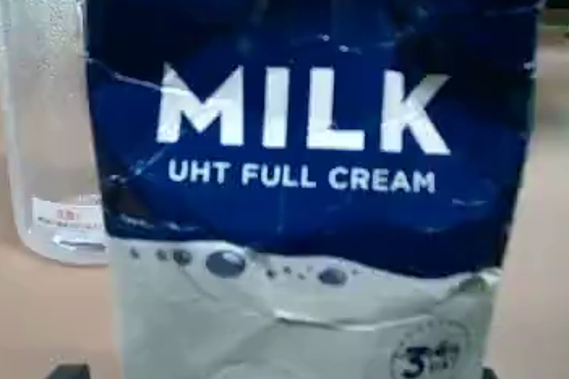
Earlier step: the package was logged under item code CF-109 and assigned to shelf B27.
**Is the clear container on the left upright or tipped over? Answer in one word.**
Upright

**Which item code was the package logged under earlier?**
The package was logged under item code CF-109.

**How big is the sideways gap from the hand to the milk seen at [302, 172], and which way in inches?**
0.3 inches to the right

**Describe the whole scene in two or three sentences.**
A crumpled blue and white package with large white lettering fills most of the view, standing on a light tan or pinkish surface. To its left is part of a clear, see-through container with a small white label near its base. Small dark shapes show at the bottom edge of the picture, and the image is a little blurry.

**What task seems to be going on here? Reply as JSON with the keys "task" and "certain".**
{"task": "approaching or picking up the milk package", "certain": false}

